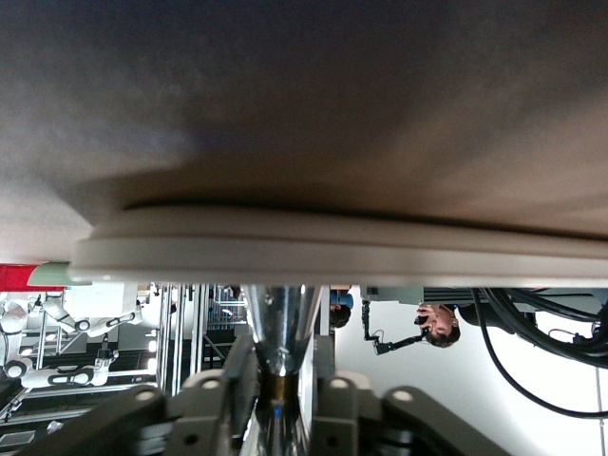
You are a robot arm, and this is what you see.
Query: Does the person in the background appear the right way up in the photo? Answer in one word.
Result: No
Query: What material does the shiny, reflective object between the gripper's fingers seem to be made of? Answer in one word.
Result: Metal
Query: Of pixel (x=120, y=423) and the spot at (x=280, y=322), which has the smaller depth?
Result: Pixel (x=120, y=423).
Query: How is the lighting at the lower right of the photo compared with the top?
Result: The lower right is very bright and washed out, while the top is dim.
